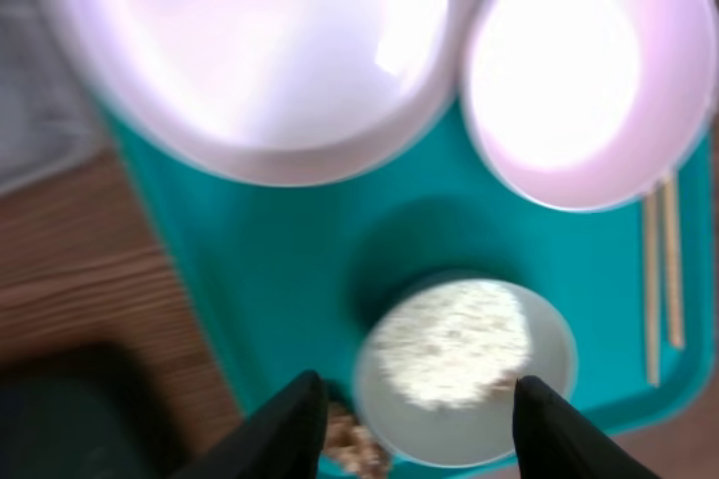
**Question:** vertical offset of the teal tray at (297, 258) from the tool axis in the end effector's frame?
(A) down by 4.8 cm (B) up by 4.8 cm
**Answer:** (A)

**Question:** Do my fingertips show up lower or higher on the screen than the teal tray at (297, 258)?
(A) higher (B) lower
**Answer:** (B)

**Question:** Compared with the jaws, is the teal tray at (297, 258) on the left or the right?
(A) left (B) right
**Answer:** (A)

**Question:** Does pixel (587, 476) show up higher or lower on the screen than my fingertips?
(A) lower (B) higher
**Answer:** (A)

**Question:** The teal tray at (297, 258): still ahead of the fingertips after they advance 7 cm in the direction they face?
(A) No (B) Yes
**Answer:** (B)

